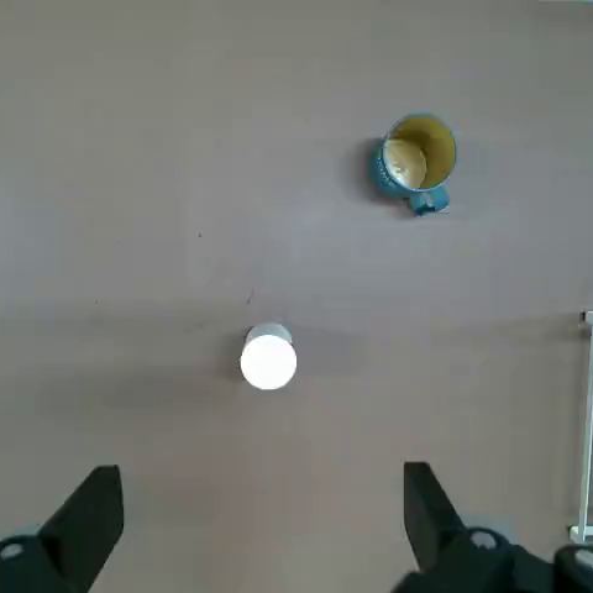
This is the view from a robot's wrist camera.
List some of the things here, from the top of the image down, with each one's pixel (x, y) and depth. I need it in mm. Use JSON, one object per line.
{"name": "blue mug", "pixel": [436, 141], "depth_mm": 548}
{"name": "white cylindrical bottle", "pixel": [268, 356], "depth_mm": 488}

